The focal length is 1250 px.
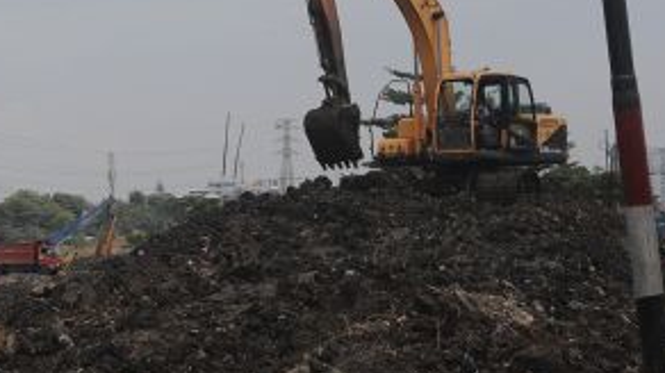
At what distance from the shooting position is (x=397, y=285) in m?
14.7

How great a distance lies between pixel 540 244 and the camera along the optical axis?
17780 mm

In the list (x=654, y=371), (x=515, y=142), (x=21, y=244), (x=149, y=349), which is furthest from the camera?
(x=21, y=244)

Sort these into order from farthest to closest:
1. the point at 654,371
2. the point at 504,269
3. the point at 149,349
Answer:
the point at 504,269 → the point at 149,349 → the point at 654,371

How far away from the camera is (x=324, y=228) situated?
1906 cm

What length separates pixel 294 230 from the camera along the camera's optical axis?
753 inches

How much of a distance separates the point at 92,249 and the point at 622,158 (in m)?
51.8

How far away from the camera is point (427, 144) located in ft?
78.4

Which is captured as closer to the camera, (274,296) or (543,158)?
(274,296)

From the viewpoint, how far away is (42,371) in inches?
523

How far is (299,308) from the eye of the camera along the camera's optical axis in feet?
47.6

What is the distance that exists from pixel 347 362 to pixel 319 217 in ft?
26.1

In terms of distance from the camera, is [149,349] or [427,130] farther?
[427,130]

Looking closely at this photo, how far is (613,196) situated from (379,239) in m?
16.4

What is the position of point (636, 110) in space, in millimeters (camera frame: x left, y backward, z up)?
(-1386, -5682, 348)

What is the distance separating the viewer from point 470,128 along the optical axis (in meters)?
23.3

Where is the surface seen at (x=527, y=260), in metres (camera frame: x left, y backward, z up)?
(-2.61, -16.66, -0.99)

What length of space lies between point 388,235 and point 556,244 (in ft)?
8.11

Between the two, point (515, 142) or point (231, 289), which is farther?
point (515, 142)

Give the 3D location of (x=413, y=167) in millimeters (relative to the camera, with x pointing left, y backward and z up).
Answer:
(-1585, -24513, 375)

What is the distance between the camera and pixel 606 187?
1466 inches

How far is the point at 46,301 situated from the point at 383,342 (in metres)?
5.71

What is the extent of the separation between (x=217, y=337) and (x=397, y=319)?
6.50ft
